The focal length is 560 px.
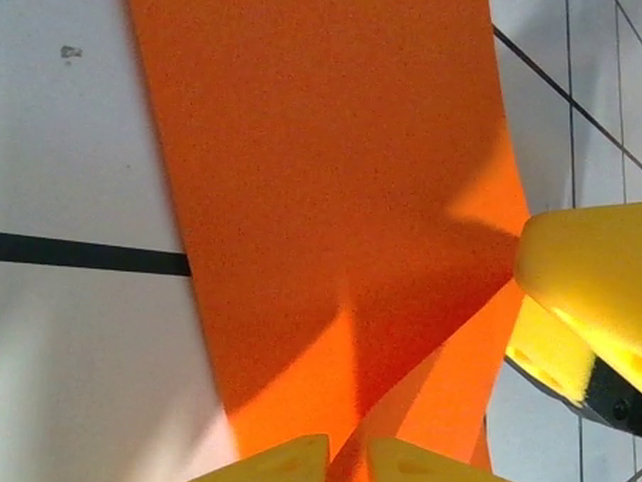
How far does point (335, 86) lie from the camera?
135 millimetres

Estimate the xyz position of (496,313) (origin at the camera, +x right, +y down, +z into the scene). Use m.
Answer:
(0.050, 0.020, 0.157)

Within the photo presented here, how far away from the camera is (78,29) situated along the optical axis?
0.091 m

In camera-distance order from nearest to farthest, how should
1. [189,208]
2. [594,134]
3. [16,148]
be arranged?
[16,148], [189,208], [594,134]

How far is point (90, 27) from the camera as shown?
0.092 metres

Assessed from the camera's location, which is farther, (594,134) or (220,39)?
(594,134)

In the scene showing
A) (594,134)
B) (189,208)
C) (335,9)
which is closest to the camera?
(189,208)

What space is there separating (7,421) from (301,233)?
0.215 feet

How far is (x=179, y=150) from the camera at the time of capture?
102 millimetres

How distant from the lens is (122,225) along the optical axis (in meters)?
0.093

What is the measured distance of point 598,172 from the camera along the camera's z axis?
303 mm

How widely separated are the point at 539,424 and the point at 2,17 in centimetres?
21.7

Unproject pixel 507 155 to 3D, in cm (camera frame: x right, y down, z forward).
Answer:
(7.0, -3.2, 20.8)

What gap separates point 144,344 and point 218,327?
0.015 meters

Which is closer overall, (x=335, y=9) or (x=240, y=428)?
(x=240, y=428)

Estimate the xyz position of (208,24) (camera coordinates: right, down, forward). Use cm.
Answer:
(-2.1, -4.1, 10.9)

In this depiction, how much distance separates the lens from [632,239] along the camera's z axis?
0.319 feet

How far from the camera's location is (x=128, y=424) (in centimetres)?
9.1

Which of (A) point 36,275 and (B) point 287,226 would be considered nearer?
(A) point 36,275

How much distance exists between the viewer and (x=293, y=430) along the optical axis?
118 millimetres

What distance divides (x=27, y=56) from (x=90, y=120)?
1.2cm

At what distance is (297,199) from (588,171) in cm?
22.2
